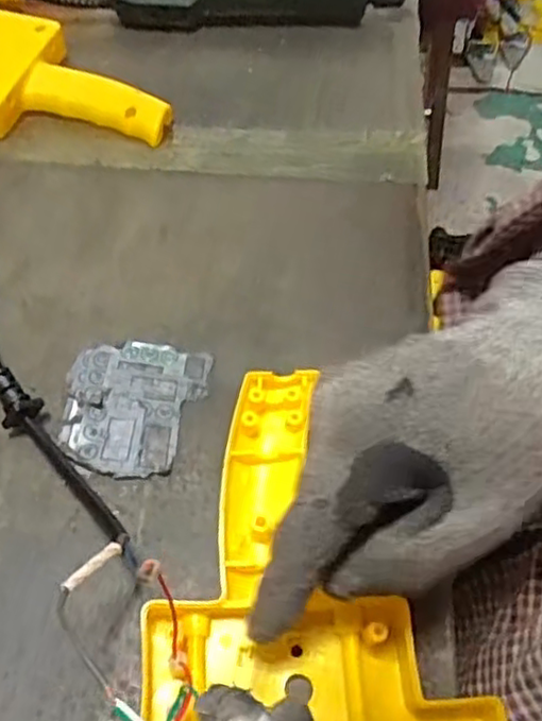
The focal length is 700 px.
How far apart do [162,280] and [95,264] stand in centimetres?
3.9

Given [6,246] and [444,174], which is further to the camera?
[444,174]

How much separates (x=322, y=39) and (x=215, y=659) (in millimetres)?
442

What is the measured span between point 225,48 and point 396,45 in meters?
0.130

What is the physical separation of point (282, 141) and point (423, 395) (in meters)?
0.278

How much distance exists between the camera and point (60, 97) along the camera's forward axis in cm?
45.4

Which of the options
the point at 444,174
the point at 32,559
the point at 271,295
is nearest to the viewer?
the point at 32,559

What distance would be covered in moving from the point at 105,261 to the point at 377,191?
0.556ft

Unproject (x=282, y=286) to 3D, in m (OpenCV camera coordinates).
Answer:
(0.005, -0.040, 0.389)

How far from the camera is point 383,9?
0.532 meters

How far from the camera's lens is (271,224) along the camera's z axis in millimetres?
408

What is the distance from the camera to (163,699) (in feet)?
0.847

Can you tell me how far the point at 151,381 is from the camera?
345 mm

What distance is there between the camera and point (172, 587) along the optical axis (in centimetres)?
29.0

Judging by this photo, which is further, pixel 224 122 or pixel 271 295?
pixel 224 122

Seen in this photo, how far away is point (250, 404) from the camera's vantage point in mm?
302

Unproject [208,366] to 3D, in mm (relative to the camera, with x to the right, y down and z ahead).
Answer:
(-32, 3, 353)

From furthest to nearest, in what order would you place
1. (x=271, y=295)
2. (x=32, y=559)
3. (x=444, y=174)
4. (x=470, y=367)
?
(x=444, y=174)
(x=271, y=295)
(x=32, y=559)
(x=470, y=367)

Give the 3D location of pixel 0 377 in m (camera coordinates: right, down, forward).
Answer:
(-0.127, 0.008, 0.320)

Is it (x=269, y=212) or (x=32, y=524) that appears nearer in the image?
(x=32, y=524)

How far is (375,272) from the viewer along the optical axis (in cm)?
40.1

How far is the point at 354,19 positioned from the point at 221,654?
1.506 feet

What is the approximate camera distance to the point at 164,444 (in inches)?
12.76
